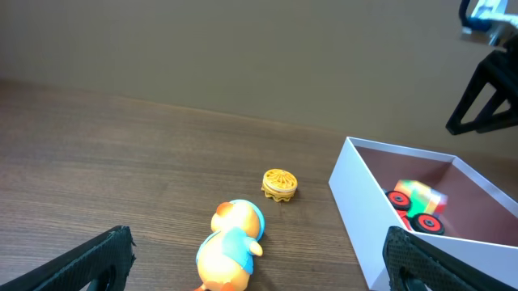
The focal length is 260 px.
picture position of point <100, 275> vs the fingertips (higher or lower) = lower
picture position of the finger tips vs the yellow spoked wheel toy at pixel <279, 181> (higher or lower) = lower
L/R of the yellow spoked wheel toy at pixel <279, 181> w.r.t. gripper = right
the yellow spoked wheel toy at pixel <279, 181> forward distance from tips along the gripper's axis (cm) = 25.2
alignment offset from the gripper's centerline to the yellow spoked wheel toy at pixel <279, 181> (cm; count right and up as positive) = (3.0, -14.3)
